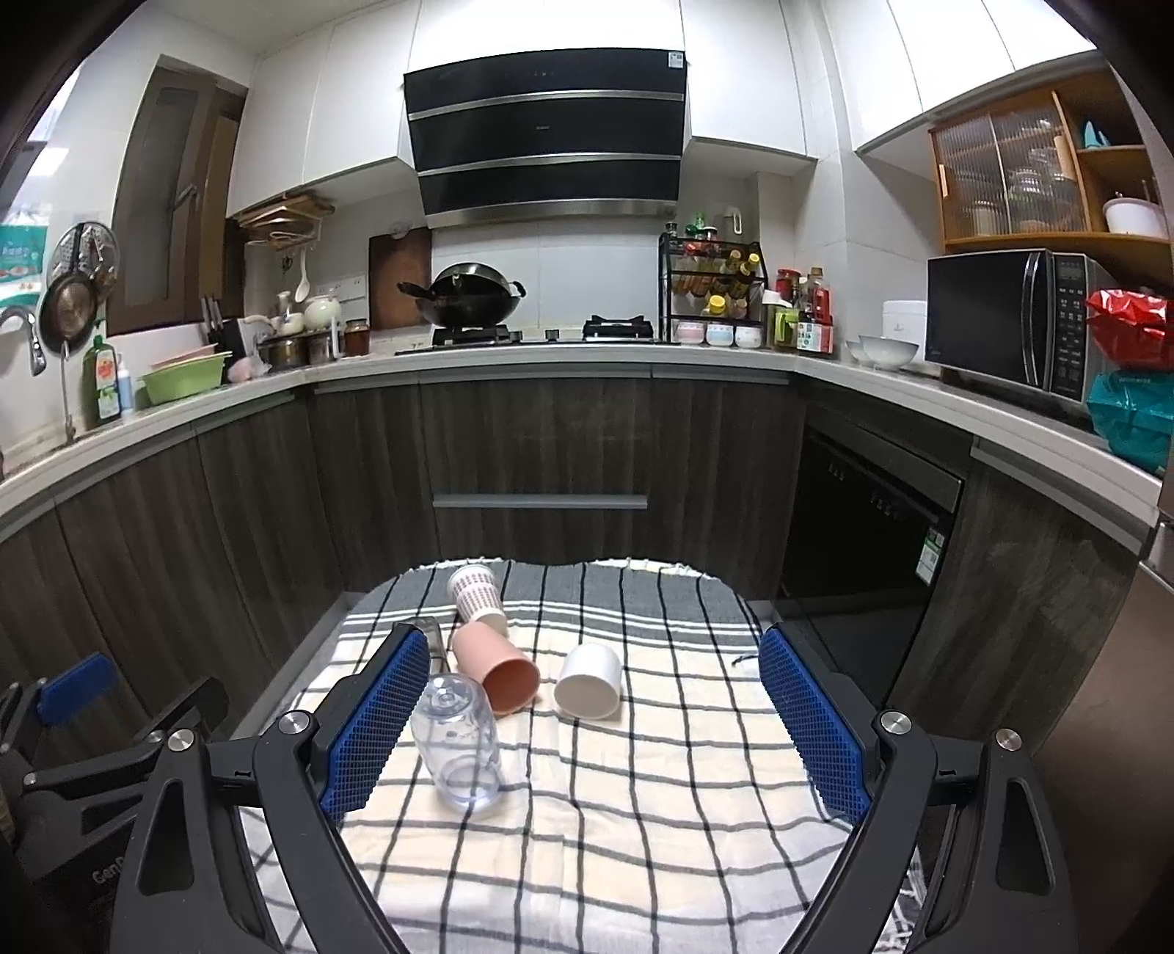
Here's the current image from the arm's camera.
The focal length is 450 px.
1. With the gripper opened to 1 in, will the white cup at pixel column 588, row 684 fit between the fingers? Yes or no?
no
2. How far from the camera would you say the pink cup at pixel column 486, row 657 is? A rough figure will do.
18 in
